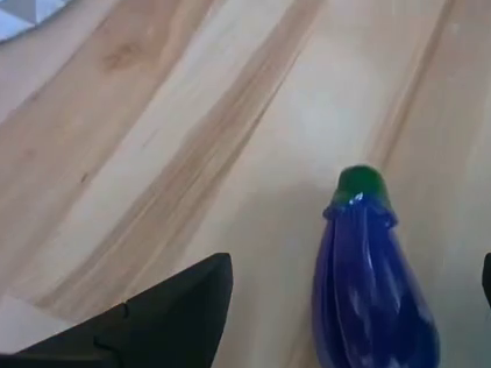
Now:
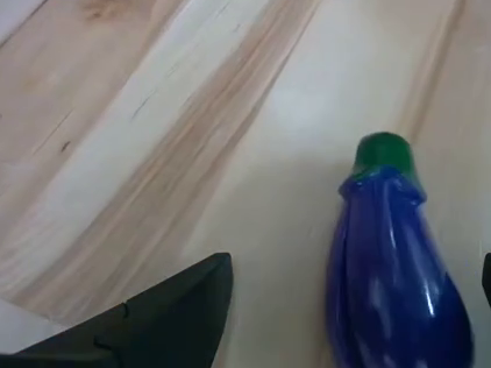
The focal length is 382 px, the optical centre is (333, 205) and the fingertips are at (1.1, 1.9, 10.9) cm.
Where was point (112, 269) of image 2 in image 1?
[118, 280]
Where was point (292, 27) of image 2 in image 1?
[281, 65]
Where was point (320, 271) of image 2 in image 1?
[309, 284]
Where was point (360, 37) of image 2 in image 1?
[342, 71]
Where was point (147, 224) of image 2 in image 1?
[149, 241]
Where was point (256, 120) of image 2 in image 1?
[246, 148]
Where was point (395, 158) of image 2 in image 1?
[371, 187]
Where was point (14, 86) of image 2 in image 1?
[46, 128]
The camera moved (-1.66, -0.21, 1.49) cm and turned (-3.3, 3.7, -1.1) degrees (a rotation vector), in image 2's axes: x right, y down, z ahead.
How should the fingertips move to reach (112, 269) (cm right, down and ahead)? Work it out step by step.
Same point in image 1: (118, 280)
Lens distortion: small
Without the rotation = (118, 280) rotated by (3.3, -3.7, 1.1) degrees = (85, 255)
Parallax in x = 85 - 112 = -27 px
Pixels from centre = 85 - 333 = -248 px
Depth = (focal length · move right - pixels from centre · move ahead) / parallax = (382 · (-1.66) - (-248) · 1.49) / (-27) = (-634.12 - (-369.52)) / (-27) = -264.6 / (-27) = 9.8 cm
Right of the camera = (x - centre x) · depth / focal length = (112 - 333) · 9.8 / 382 = -5.7 cm
Down from the camera = (y - centre y) · depth / focal length = (269 - 205) · 9.8 / 382 = 1.6 cm
Offset = (right, down, depth) - fingertips = (-5.7, 1.6, 9.8) - (1.1, 1.9, 10.9) = (-6.8, -0.3, -1.1) cm
Between the fingers? no
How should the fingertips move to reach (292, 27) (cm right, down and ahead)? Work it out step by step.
Same point in image 1: (281, 65)
Lens distortion: small
Without the rotation = (281, 65) rotated by (3.3, -3.7, 1.1) degrees = (257, 37)
Parallax in x = 257 - 292 = -35 px
Pixels from centre = 257 - 333 = -76 px
Depth = (focal length · move right - pixels from centre · move ahead) / parallax = (382 · (-1.66) - (-76) · 1.49) / (-35) = (-634.12 - (-113.24)) / (-35) = -520.88 / (-35) = 14.9 cm
Right of the camera = (x - centre x) · depth / focal length = (292 - 333) · 14.9 / 382 = -1.6 cm
Down from the camera = (y - centre y) · depth / focal length = (27 - 205) · 14.9 / 382 = -6.9 cm
Offset = (right, down, depth) - fingertips = (-1.6, -6.9, 14.9) - (1.1, 1.9, 10.9) = (-2.7, -8.8, 4.0) cm
Between the fingers? no
